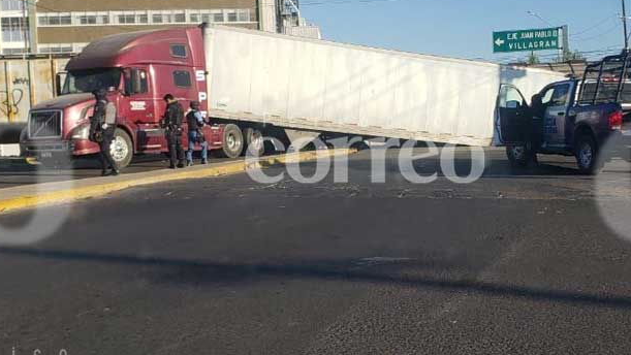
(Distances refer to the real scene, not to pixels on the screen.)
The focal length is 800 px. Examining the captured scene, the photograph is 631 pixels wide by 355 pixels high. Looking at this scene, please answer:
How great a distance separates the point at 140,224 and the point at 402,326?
5.59 meters

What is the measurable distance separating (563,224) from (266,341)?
16.7 ft

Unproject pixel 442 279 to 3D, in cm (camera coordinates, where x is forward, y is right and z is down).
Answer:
(655, 105, 84)

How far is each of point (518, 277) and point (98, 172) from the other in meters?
13.3

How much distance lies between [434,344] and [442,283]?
1579 mm

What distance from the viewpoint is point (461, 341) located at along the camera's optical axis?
4888 millimetres

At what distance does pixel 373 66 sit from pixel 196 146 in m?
6.49

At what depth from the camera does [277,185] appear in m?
14.5

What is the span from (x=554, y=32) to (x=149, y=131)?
122 ft

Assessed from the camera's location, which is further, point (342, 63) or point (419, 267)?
point (342, 63)

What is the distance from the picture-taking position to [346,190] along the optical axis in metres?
13.3

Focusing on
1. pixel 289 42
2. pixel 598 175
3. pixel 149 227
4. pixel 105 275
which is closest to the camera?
pixel 105 275

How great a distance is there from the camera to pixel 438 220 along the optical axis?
380 inches

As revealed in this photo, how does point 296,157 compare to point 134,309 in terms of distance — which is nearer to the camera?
point 134,309

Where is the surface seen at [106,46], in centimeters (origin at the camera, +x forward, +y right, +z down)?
(2028, -522, -328)

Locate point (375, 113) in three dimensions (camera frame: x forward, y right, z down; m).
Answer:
(23.26, 1.76, -1.89)

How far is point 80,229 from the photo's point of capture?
987 cm

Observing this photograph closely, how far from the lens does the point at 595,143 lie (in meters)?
14.4

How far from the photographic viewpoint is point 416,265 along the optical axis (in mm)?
7093

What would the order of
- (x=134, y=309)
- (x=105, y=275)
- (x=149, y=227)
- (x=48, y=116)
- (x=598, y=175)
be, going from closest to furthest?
1. (x=134, y=309)
2. (x=105, y=275)
3. (x=149, y=227)
4. (x=598, y=175)
5. (x=48, y=116)

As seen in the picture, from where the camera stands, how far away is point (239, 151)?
2274 cm

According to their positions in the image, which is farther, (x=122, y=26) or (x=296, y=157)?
(x=122, y=26)

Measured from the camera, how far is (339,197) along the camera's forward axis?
12302 mm
